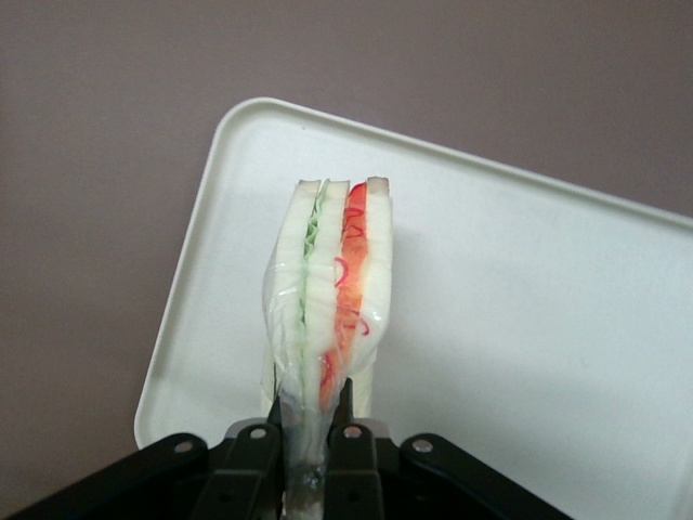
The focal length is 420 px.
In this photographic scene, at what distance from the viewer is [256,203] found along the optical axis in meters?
0.289

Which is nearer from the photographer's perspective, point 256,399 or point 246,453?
point 246,453

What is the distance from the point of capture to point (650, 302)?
272 mm

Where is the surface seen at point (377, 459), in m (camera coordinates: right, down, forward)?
(0.007, 0.051, 0.111)

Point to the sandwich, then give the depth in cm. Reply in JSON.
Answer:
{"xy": [330, 293], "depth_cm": 16.8}

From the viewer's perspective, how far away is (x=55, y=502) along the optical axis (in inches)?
3.55

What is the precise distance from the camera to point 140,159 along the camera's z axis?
29.7cm

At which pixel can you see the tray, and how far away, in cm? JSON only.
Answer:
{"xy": [520, 325], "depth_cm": 27.8}

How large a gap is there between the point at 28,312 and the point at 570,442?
39.1 cm

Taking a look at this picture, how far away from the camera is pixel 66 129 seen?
11.81 inches

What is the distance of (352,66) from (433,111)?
2.48 inches

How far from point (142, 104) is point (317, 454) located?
0.275 meters

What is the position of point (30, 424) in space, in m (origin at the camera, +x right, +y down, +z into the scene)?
(-0.233, 0.116, 0.306)

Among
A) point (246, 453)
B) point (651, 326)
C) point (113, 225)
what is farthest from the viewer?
point (113, 225)

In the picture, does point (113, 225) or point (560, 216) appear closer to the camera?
point (560, 216)

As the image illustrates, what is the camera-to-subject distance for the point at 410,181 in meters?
0.281

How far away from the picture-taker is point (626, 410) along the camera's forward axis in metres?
0.275

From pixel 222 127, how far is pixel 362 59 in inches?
4.12

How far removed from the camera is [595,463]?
0.277 meters
